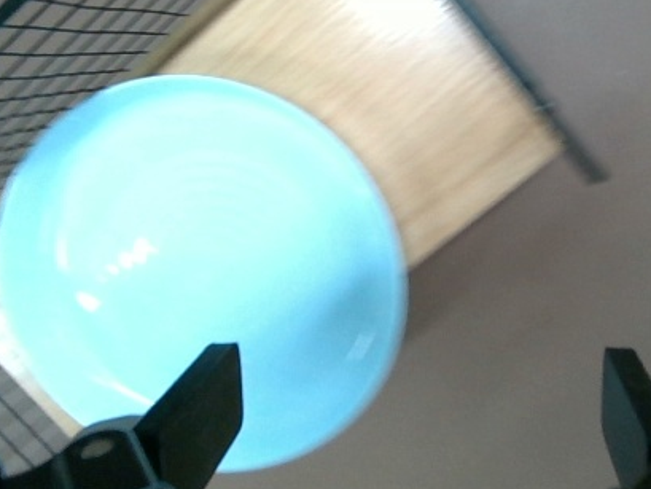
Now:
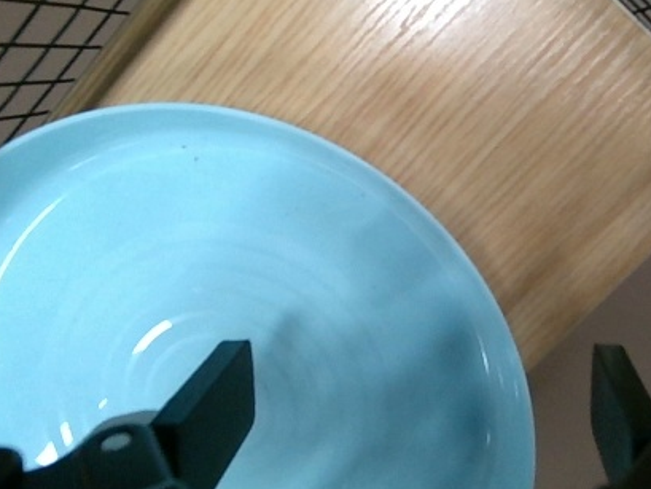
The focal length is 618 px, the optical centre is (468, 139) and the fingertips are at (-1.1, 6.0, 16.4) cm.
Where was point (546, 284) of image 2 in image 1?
[429, 215]
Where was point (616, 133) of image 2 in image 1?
[476, 128]
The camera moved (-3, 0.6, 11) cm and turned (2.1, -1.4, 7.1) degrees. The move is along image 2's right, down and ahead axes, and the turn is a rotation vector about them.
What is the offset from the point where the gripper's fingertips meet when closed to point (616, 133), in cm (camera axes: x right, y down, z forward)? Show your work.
In image 1: (476, 128)
Lens distortion: small
With the camera's turn undone = (476, 128) rotated by (-2.1, 1.4, -7.1) degrees = (491, 149)
Disparity in x = 491 - 616 = -125 px
Pixels from centre = 491 - 468 = 23 px
Depth = (focal length · move right - pixels from centre · move ahead) / disparity = (618 · (-3) - 23 · 11) / (-125) = (-1854 - 253) / (-125) = -2107 / (-125) = 16.9 cm
Right of the camera = (x - centre x) · depth / focal length = (616 - 468) · 16.9 / 618 = 4.0 cm
Down from the camera = (y - centre y) · depth / focal length = (133 - 139) · 16.9 / 618 = -0.2 cm
From the fingertips = (right, down, depth) - fingertips = (4.0, -0.2, 16.9) - (-1.1, 6.0, 16.4) = (5.1, -6.2, 0.5) cm
Between the fingers? no
